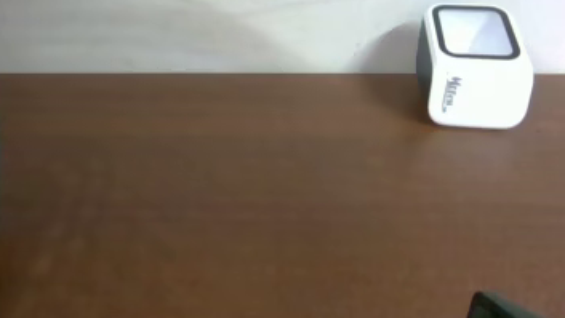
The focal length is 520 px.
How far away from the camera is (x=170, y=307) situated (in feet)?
1.038

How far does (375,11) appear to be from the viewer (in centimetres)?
60.7

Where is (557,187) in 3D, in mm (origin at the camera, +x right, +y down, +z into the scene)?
(221, 23, 454)

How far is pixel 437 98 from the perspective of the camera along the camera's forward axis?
1.705 ft

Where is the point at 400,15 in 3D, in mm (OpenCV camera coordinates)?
(133, -165, 611)

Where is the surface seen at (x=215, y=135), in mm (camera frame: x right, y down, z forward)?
(-66, -23, 501)

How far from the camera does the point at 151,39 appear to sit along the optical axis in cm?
60.5

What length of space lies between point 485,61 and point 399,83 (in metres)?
0.120

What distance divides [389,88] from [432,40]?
0.087 metres

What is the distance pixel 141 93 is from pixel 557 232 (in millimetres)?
413

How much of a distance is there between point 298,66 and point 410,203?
271 millimetres

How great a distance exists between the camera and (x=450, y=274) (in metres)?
0.360

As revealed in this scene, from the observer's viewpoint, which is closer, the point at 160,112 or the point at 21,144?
the point at 21,144

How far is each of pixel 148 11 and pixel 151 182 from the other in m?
0.254

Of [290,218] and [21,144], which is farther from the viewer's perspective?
[21,144]

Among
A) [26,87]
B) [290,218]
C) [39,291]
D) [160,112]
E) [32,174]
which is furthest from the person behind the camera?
[26,87]

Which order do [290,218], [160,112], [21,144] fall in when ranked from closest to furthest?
[290,218] < [21,144] < [160,112]

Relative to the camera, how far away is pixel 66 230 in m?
0.369

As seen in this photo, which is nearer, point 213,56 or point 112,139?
point 112,139

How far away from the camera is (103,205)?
1.304 ft

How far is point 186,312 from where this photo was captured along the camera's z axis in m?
0.315

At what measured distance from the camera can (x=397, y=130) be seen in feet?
1.718

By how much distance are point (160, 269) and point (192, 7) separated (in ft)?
1.149
